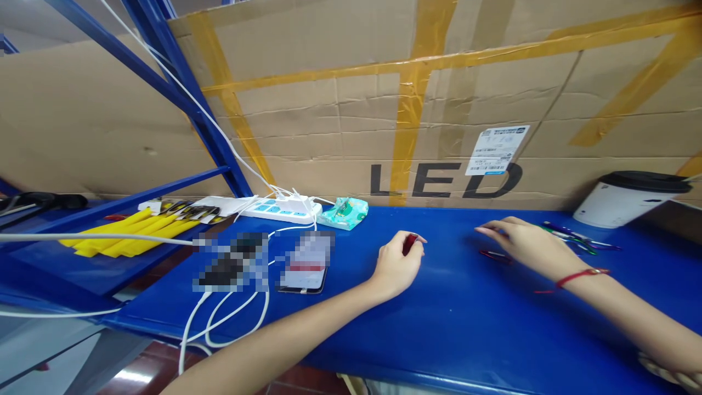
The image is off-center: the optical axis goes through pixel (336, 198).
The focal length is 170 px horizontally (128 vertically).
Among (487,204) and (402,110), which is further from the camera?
(487,204)

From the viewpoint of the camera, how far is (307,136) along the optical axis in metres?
0.406

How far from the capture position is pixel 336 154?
427 millimetres

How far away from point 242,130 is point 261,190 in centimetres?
22.8

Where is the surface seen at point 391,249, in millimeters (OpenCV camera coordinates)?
(81, 99, 254)

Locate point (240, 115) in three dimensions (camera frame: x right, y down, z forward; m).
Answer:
(-0.220, -0.249, 0.394)

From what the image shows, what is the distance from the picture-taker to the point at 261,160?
470 mm

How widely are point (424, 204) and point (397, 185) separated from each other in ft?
0.352

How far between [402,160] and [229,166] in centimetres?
45.4

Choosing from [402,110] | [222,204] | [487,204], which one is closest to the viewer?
[402,110]

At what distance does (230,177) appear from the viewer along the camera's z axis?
1.627 feet

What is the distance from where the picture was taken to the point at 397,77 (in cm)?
30.8

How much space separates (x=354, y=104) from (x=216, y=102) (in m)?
0.308

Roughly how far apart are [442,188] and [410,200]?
0.086 metres

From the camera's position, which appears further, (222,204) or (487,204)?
(222,204)

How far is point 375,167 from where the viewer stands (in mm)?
435

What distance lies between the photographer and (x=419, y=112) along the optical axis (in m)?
0.335

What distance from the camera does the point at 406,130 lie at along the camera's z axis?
1.194ft

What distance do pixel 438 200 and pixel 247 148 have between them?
0.537 m

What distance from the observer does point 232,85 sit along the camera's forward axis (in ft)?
1.188

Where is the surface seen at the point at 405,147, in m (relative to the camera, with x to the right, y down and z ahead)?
(0.154, -0.151, 0.389)

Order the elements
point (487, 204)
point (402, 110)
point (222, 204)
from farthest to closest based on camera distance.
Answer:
point (222, 204) > point (487, 204) > point (402, 110)
